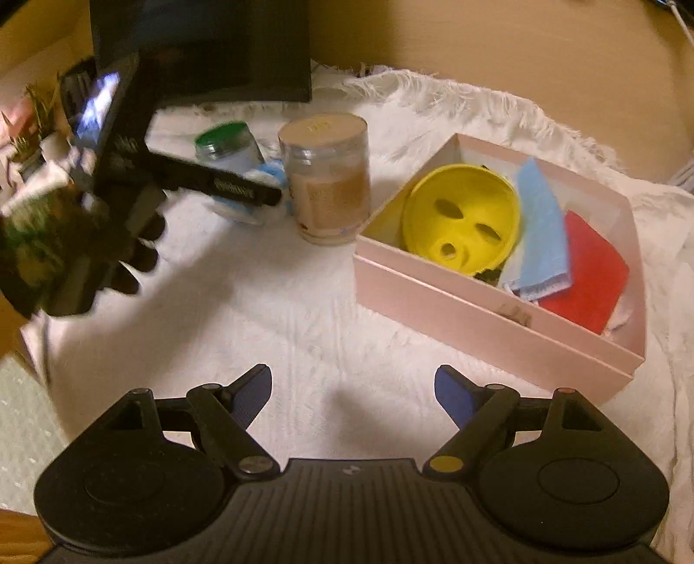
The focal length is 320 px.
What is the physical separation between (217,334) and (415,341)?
145 mm

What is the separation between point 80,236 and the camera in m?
0.15

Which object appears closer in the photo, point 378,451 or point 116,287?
point 378,451

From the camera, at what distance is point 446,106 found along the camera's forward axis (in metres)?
0.33

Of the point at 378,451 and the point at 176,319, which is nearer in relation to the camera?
the point at 378,451

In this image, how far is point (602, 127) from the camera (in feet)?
0.88

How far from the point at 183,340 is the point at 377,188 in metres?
0.25

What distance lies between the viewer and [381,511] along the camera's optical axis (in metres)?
0.04

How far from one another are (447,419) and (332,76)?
42.9cm

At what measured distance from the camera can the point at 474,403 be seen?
0.09 m

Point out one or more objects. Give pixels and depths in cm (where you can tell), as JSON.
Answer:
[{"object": "white fluffy cloth", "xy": [282, 304], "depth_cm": 24.5}, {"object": "blue cloth", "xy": [542, 230], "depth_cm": 19.4}, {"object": "yellow holed bowl", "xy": [460, 217], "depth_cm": 25.8}, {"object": "pink box", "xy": [477, 313], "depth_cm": 17.7}, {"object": "red cloth", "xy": [594, 273]}]

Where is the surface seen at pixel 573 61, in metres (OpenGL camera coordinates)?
(0.261, 0.280, -0.236)

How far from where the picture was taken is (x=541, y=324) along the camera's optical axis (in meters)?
0.16

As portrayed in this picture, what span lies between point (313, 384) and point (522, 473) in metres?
0.16

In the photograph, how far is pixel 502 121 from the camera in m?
0.31

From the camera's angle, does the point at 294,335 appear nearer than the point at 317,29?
Yes

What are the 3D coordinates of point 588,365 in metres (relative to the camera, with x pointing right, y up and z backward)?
(0.139, -0.039, -0.151)

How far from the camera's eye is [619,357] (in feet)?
0.44
